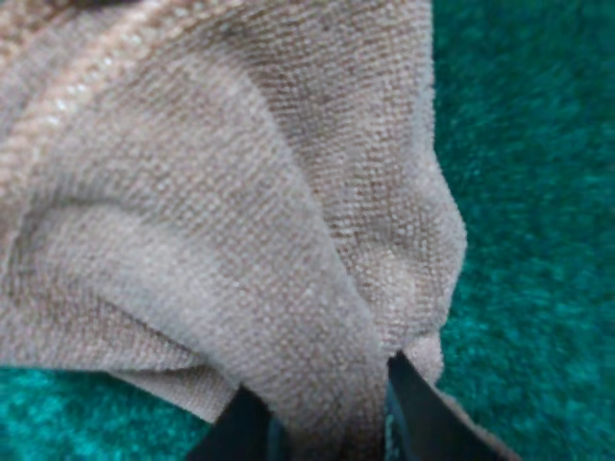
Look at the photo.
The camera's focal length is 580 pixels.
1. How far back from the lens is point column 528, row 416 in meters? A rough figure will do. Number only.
0.18
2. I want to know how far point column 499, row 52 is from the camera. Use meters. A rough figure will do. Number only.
0.16
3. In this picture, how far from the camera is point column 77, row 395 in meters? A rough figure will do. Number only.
0.18
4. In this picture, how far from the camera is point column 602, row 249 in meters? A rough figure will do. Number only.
0.17
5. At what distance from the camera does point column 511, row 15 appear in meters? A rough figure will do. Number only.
0.16
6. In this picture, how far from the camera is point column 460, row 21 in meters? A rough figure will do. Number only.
0.16
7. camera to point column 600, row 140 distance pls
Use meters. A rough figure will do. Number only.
0.17
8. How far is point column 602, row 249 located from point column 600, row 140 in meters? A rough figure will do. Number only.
0.03
